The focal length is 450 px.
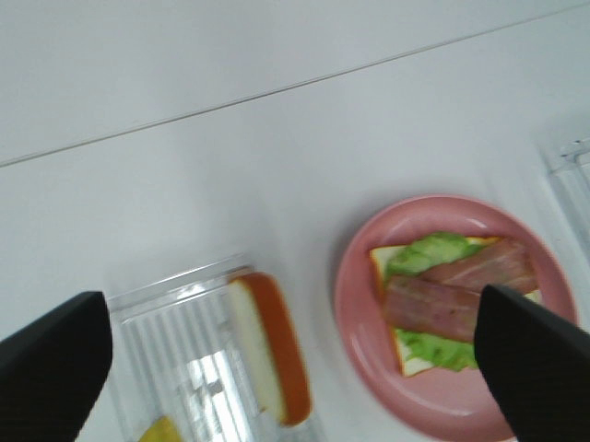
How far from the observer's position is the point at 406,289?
378mm

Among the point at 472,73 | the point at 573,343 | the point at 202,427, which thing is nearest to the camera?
the point at 573,343

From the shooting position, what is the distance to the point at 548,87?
1.548ft

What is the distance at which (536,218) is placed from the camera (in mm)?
440

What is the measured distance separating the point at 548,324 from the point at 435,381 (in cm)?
33.2

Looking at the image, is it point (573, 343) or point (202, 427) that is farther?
point (202, 427)

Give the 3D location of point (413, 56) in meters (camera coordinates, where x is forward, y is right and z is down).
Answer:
(0.469, 0.123, -0.148)

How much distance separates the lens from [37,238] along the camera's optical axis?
1.320 feet

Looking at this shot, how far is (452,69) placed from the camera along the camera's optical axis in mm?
468

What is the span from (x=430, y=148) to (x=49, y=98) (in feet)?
1.206

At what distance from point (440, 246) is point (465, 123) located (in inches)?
5.46

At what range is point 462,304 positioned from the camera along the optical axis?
1.242 feet

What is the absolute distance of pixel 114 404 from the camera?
378 mm

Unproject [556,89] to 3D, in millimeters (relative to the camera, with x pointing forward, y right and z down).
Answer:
(472, 270, -114)

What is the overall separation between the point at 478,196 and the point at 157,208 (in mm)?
304

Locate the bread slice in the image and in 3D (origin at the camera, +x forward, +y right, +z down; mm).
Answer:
(268, 345), at (268, -14, 85)

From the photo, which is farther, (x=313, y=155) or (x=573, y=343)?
(x=313, y=155)

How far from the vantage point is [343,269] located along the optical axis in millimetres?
392
